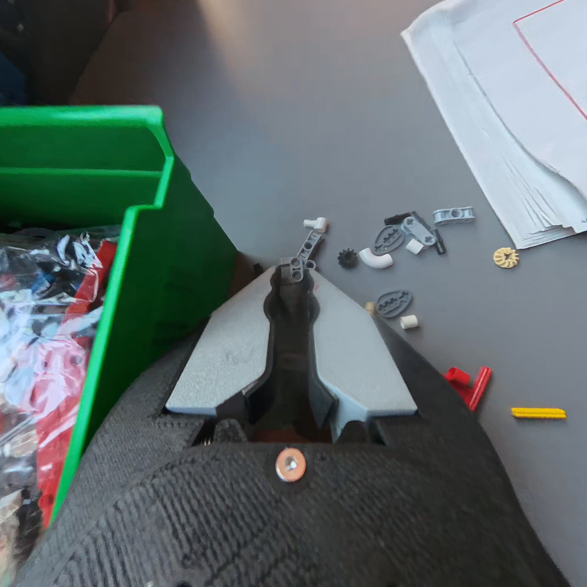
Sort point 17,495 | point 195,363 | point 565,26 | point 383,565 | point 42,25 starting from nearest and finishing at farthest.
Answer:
point 383,565
point 195,363
point 17,495
point 565,26
point 42,25

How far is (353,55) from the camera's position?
0.196 meters

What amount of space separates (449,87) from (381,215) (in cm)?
10.7

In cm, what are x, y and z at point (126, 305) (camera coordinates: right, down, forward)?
(-5.1, 0.4, 7.6)

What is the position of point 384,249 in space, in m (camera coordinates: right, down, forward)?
(0.059, -0.029, 0.162)

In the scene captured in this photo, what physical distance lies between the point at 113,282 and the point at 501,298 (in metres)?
0.192

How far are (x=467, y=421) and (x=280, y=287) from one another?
11.4cm

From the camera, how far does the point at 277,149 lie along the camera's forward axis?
0.629 feet

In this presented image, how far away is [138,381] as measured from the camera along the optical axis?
71mm

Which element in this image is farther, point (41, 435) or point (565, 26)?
point (565, 26)

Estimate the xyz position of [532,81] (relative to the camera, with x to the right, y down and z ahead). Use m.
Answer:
(0.157, -0.139, 0.162)

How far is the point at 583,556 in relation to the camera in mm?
120

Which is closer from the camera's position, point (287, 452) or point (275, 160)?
point (287, 452)

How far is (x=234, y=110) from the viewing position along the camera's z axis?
20.5cm

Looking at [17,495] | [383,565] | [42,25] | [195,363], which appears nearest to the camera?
[383,565]

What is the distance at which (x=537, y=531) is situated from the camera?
12.4 cm

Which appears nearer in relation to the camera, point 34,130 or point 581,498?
point 34,130

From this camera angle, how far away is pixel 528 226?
0.150 metres

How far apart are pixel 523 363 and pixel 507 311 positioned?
3.0cm

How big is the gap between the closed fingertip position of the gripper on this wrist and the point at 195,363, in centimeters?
8.9

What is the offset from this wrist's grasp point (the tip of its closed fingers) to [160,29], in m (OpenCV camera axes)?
(-0.128, -0.239, 0.085)

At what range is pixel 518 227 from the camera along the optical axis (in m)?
0.151

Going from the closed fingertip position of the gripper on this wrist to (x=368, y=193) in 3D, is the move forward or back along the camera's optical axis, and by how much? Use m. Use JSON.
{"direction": "forward", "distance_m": 0.021}

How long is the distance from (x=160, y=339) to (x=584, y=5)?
1.082 feet

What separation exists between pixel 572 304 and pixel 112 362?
224 millimetres

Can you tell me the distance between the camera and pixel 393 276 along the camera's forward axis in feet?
0.525

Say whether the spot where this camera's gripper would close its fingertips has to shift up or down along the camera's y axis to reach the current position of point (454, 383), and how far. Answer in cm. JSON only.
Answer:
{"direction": "down", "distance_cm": 6.7}
